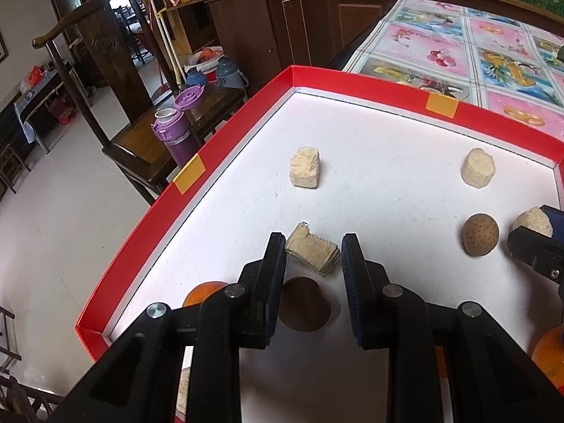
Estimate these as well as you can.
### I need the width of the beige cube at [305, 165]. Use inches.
About 0.7 in.

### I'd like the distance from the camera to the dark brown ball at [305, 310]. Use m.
Estimated at 0.106 m.

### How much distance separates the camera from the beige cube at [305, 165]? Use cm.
Estimated at 15.6 cm.

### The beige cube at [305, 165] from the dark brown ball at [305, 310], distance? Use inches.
Approximately 3.2 in.

